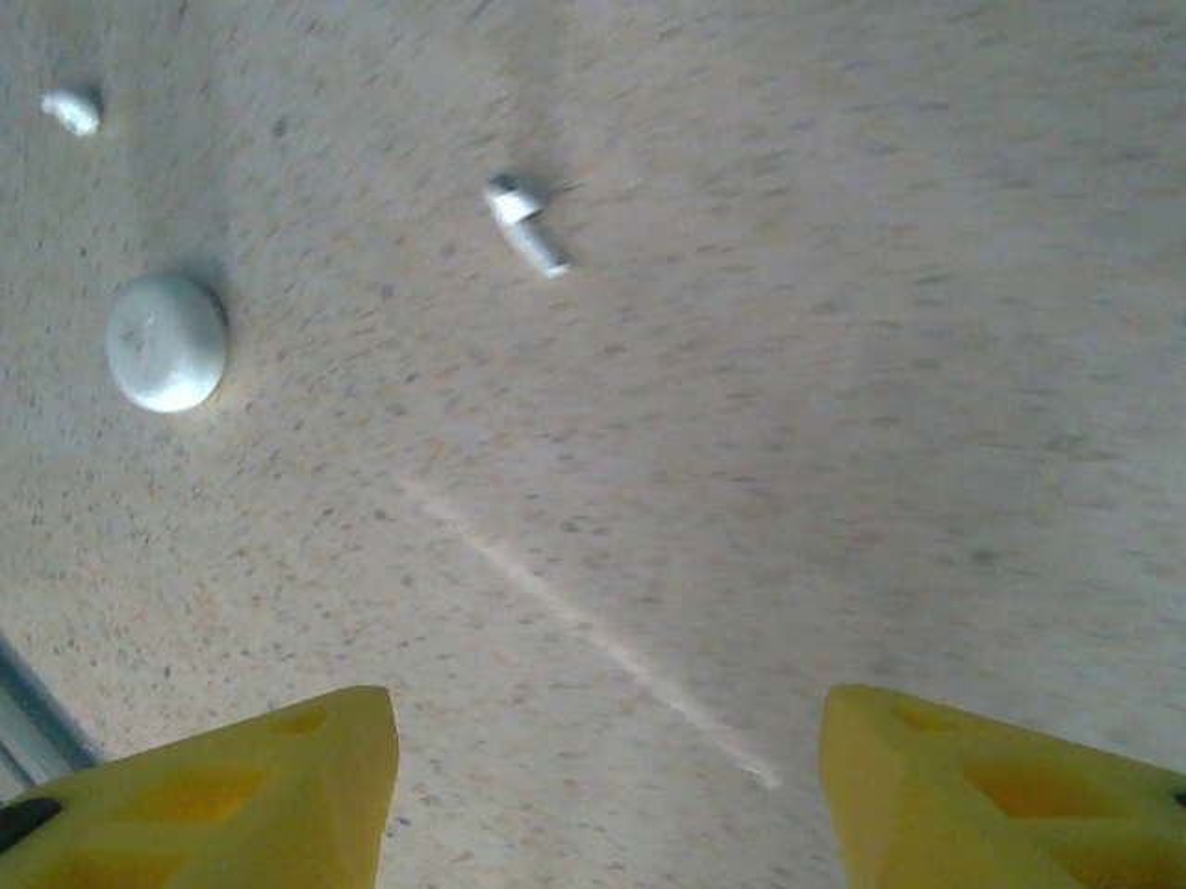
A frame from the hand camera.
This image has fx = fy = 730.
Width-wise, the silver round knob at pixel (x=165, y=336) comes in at 46 millimeters.
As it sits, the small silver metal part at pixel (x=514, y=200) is 16 millimeters tall.
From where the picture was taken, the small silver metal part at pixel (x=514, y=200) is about 200 millimeters away.
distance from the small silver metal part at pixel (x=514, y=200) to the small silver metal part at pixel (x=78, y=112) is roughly 200 millimeters
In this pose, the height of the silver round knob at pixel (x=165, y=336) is 21 millimeters.
